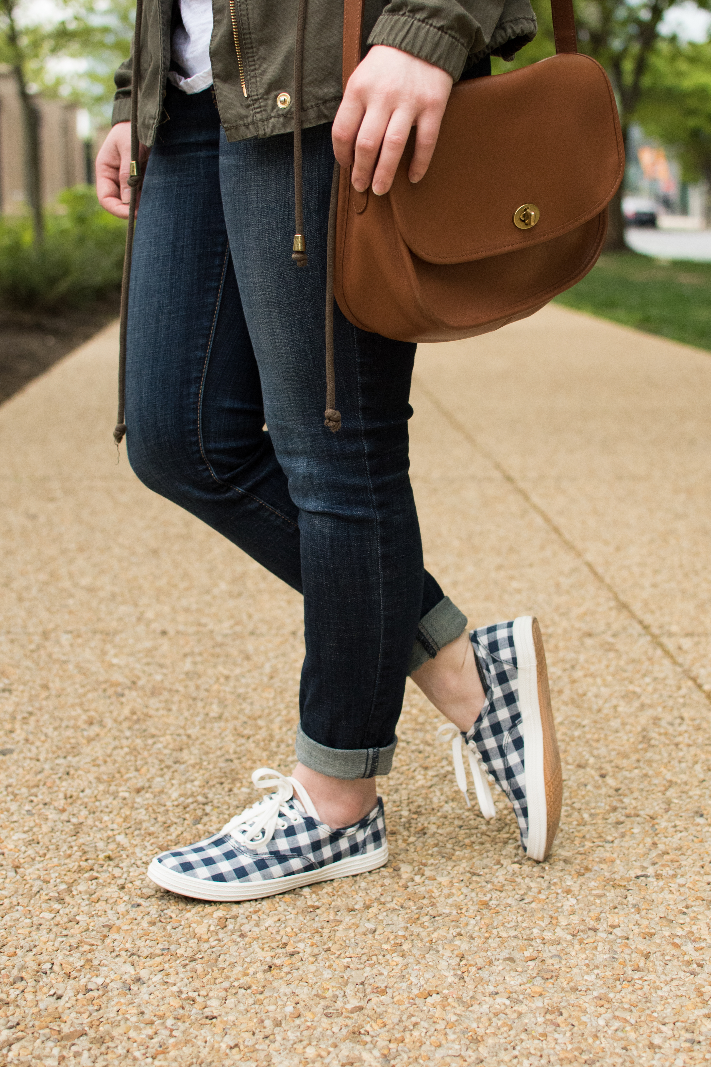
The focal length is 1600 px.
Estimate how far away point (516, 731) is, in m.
1.847
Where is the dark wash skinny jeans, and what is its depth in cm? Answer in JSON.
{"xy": [275, 375], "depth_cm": 165.8}
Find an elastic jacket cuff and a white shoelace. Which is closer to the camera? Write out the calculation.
Elastic jacket cuff: at (421, 42), depth ≈ 147.9 cm
White shoelace: at (269, 810), depth ≈ 178.9 cm
Comparison: 147.9 < 178.9
Closer: elastic jacket cuff
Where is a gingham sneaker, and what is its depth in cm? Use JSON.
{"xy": [272, 848], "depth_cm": 177.9}
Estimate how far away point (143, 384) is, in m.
1.743
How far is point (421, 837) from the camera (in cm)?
192.5
